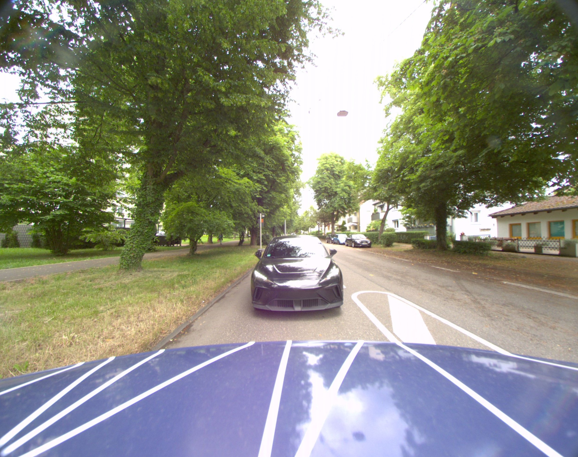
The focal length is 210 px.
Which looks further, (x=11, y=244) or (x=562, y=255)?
(x=11, y=244)

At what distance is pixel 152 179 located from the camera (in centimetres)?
609

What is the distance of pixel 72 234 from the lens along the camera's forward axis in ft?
44.4

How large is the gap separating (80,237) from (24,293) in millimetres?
13572

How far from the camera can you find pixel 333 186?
119ft

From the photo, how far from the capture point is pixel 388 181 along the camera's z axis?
15557 mm

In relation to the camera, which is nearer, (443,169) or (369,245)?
(443,169)

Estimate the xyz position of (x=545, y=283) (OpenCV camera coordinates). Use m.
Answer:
(7.95, 1.71, 6.48)

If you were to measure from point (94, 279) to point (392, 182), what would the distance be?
16052mm

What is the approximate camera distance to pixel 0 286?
5720 millimetres

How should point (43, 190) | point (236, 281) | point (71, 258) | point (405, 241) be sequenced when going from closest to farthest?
point (236, 281), point (43, 190), point (71, 258), point (405, 241)

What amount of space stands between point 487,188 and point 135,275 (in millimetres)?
17405

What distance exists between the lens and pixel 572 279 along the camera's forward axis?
682cm

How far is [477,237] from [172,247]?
1102 inches

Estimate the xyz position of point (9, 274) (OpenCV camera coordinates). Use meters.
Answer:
(-9.83, 1.62, 7.49)

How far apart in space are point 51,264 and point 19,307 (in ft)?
25.5

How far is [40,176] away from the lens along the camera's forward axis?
11.1 m

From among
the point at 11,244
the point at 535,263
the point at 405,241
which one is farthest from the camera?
the point at 405,241

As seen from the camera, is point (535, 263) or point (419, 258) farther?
point (419, 258)

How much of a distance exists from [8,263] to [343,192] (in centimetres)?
3449

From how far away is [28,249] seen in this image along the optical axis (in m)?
17.0

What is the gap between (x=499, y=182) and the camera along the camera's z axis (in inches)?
437

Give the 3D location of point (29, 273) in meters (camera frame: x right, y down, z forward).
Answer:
(-9.36, 1.64, 7.68)
